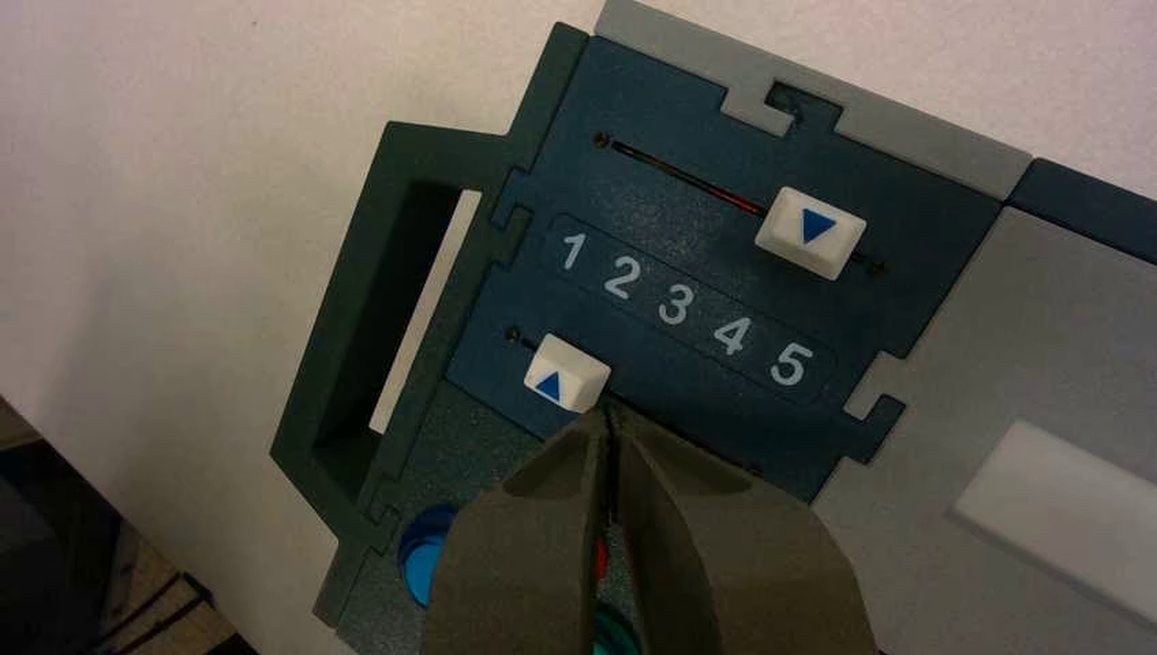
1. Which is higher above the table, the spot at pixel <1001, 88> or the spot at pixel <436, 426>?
The spot at pixel <436, 426>.
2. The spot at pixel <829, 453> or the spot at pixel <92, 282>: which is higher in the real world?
The spot at pixel <829, 453>.
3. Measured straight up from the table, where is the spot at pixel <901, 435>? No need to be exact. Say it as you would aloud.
Eighty-seven millimetres.
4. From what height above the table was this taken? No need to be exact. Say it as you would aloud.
Two hundred thirty-one millimetres.
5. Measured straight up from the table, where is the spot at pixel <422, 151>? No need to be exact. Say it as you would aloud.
Eighty-seven millimetres.
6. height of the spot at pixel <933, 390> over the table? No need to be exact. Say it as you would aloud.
Eighty-seven millimetres.
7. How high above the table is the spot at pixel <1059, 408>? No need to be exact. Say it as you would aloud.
Eighty-six millimetres.
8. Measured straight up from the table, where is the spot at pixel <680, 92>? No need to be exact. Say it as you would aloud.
Eighty-eight millimetres.
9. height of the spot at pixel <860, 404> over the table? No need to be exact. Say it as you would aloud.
Eighty-seven millimetres.
